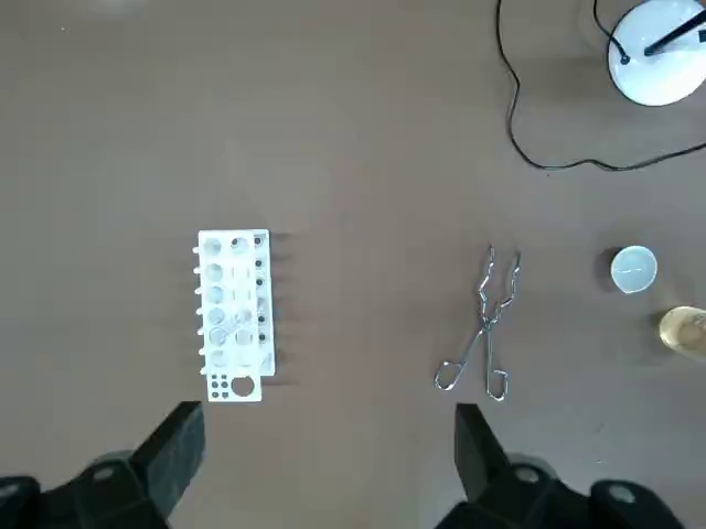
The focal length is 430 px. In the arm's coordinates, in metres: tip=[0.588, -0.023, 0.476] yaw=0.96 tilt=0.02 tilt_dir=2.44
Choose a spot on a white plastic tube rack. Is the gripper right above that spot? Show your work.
White plastic tube rack: pixel (233, 314)
Going straight down, the gripper lands at: (354, 271)
Error right in the image ≈ -0.153 m
Error up in the image ≈ -0.046 m
Image right, in the arm's axes = (cos(yaw), sin(yaw)) = (cos(0.96), sin(0.96)) = (0.574, 0.819)
Image up, in the arm's axes = (-sin(yaw), cos(yaw)) = (-0.819, 0.574)
Move = error right × image right + error up × image up = -0.153 × (0.574, 0.819) + (-0.046) × (-0.819, 0.574) = (-0.050, -0.152) m
Target = tip + move = (0.588, -0.023) + (-0.050, -0.152) = (0.538, -0.175) m
Length of the move = √((-0.050)² + (-0.152)²) = 0.160 m
Lined up (within 0.02 m)? 0.160 ≥ 0.02, so no
